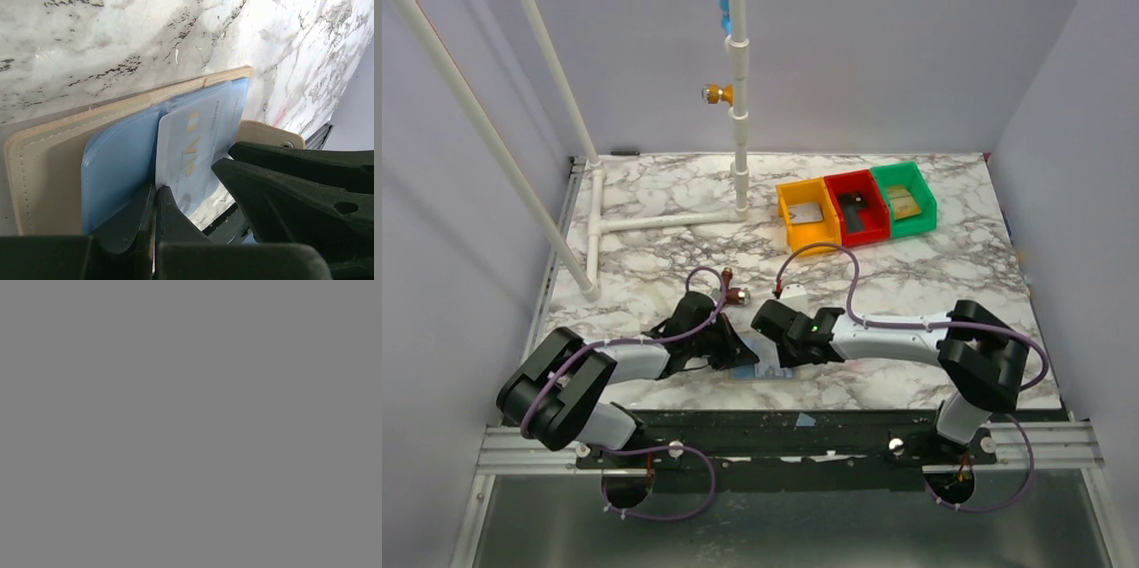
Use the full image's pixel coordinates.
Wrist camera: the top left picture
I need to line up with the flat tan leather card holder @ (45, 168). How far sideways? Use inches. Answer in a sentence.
Relative to the jaws, the side-to-side position of the flat tan leather card holder @ (45, 168) is 1.3 inches to the left.
